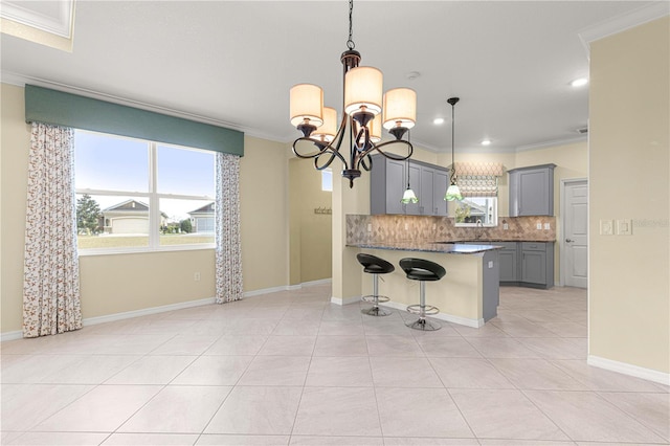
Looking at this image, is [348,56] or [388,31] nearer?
[348,56]

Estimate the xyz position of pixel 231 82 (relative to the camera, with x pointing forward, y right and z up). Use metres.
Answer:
(3.57, -1.19, 1.62)

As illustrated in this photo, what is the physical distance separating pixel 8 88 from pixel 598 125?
590 centimetres

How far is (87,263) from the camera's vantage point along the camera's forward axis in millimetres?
3898

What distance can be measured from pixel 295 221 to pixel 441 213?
116 inches

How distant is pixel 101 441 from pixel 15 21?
2.07 meters

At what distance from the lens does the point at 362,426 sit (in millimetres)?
1886

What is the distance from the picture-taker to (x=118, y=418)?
199cm

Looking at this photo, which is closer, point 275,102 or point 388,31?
point 388,31

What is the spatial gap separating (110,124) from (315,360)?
12.8ft

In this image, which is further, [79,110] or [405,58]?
[79,110]

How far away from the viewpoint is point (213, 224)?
5.11m

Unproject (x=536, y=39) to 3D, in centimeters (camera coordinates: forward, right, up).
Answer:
(275, 178, 162)

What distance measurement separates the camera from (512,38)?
8.96 ft

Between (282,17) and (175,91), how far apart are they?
2.10 m

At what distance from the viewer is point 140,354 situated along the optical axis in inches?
118

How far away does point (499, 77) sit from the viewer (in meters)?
3.50

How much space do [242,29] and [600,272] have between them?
3634 mm

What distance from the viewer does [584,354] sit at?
2.88 m

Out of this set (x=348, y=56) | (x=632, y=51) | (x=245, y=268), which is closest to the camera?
(x=348, y=56)

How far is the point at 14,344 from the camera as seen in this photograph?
3.26m

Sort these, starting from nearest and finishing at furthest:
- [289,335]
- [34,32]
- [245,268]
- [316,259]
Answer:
[34,32] → [289,335] → [245,268] → [316,259]

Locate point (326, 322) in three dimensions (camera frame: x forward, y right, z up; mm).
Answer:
(3918, -112, -1261)
